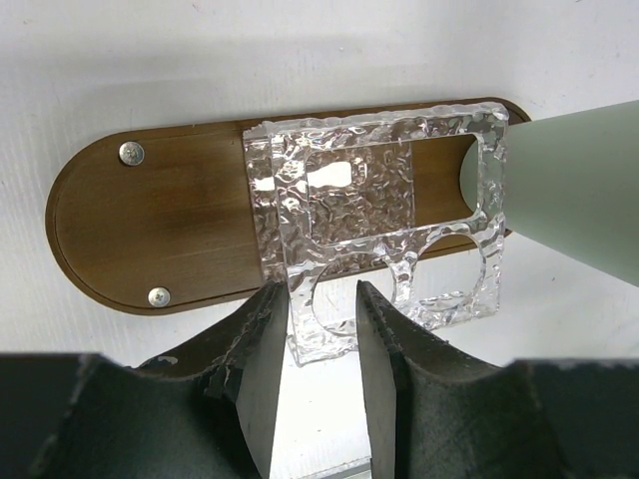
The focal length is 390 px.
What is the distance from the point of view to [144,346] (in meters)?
0.25

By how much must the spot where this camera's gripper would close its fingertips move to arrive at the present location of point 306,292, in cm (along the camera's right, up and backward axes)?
(-0.5, -0.1, -0.3)

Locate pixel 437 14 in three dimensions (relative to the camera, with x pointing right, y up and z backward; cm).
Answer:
(7.6, 14.8, -25.1)

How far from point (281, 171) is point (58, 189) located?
125 millimetres

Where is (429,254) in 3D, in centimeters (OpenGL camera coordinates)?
(7.4, -0.8, -26.4)

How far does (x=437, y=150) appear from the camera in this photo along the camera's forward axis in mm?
244

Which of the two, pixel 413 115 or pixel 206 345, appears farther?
pixel 413 115

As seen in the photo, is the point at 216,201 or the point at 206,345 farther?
the point at 216,201

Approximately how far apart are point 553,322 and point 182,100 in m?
0.35

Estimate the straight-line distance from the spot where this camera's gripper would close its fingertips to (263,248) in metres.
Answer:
0.08

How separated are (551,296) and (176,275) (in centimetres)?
31.3

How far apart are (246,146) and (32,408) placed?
0.19m

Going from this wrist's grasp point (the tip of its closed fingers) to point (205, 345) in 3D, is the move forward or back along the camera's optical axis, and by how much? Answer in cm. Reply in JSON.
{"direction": "back", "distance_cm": 6.4}

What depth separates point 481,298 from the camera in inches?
7.07

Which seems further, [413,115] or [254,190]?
[254,190]

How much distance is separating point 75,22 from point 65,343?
0.18 m

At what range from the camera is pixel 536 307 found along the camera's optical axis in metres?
0.34

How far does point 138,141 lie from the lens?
19.4 cm

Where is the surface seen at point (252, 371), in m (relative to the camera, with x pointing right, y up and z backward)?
(-0.016, -0.030, -0.091)

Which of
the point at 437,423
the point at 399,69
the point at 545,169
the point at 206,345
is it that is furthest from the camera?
the point at 399,69

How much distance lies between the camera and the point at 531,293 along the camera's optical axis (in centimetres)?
33.5

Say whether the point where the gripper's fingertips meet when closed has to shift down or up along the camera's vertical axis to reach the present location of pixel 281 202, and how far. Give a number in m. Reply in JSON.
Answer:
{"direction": "up", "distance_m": 0.033}

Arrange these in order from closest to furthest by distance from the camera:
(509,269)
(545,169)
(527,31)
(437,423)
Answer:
(437,423), (545,169), (527,31), (509,269)

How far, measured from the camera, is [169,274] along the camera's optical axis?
0.706 feet

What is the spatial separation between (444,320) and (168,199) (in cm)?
15.1

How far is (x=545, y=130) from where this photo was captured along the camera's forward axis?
20.0 centimetres

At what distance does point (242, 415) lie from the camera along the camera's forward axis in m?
0.08
